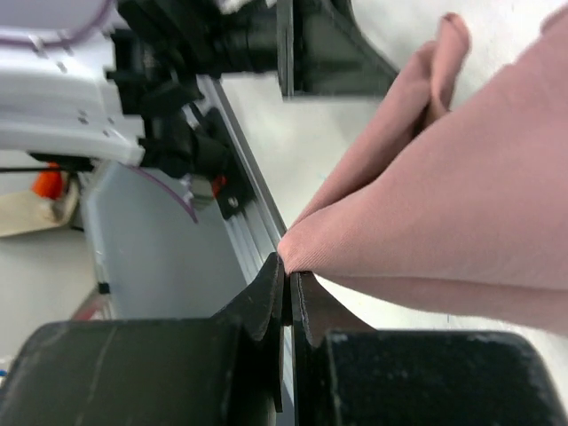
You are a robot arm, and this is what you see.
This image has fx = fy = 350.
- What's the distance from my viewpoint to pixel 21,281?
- 81.1 inches
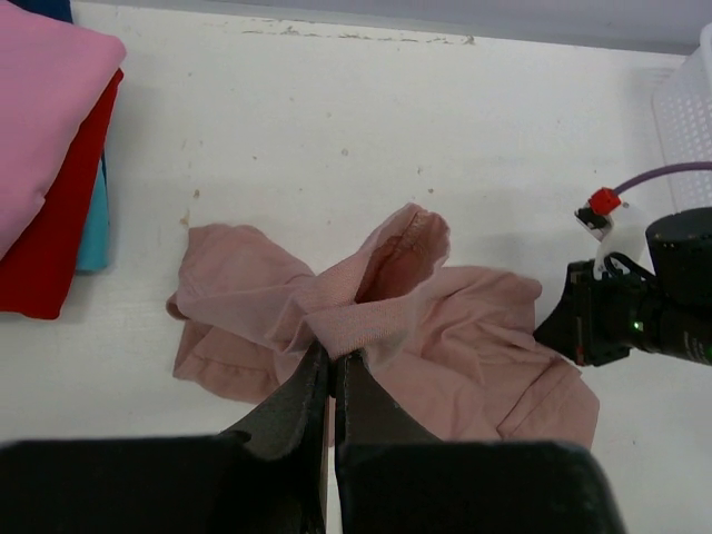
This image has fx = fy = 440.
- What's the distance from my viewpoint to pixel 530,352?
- 19.8 inches
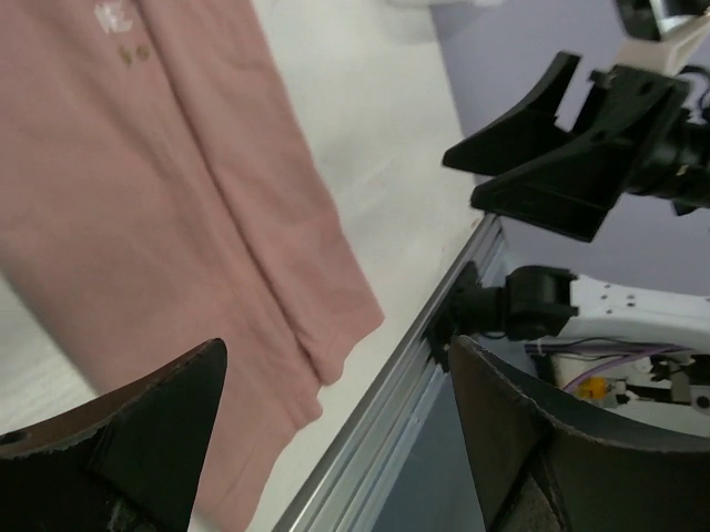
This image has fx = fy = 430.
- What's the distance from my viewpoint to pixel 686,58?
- 10.4 inches
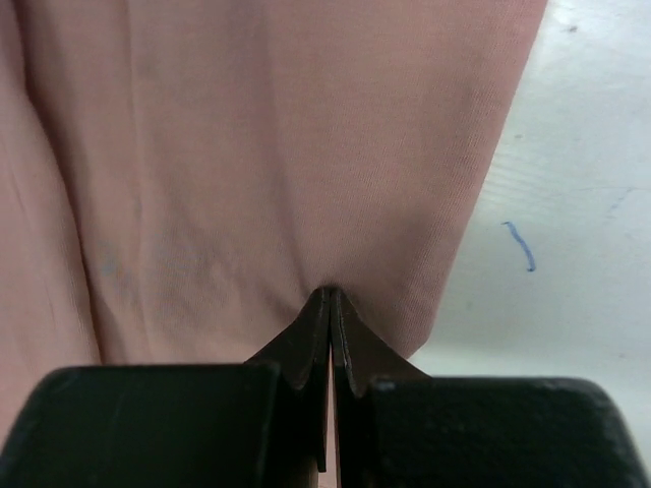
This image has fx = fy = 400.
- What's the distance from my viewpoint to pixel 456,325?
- 6.1 inches
